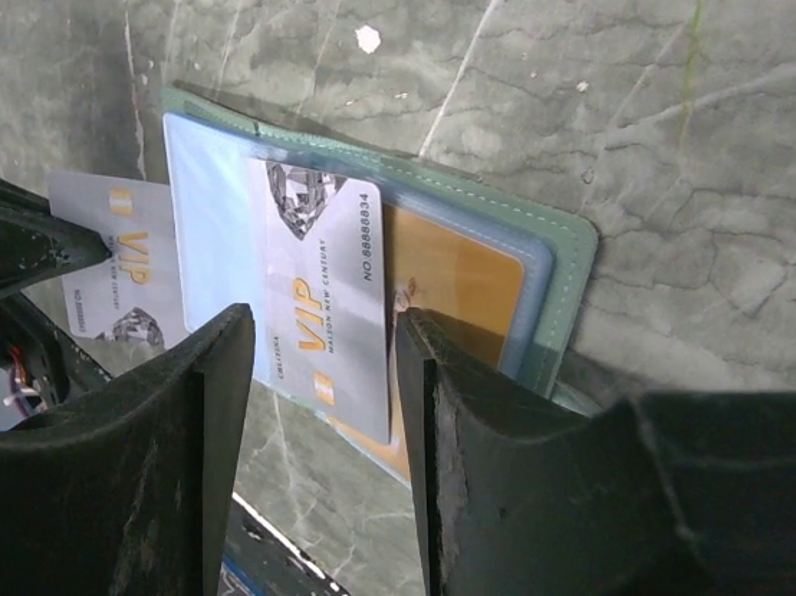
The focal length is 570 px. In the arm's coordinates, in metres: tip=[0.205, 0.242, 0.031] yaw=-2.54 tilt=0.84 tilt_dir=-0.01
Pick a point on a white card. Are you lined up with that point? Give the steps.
White card: pixel (322, 237)
Where the gripper would land if lowered straight down: (366, 293)
Error right in the picture ≈ -0.017 m
Error up in the picture ≈ 0.013 m
Picture right, in the arm's axes = (cos(yaw), sin(yaw)) = (cos(-2.54), sin(-2.54)) = (-0.824, -0.566)
Picture up, in the arm's axes = (-sin(yaw), cos(yaw)) = (0.566, -0.824)
Move = error right · picture right + error up · picture up = -0.017 · (-0.824, -0.566) + 0.013 · (0.566, -0.824) = (0.021, -0.001) m
Target = tip + move = (0.205, 0.242) + (0.021, -0.001) = (0.226, 0.241) m
Distance to move = √(0.021² + (-0.001)²) = 0.021 m
Lined up (within 0.02 m)? 0.021 ≥ 0.02, so no
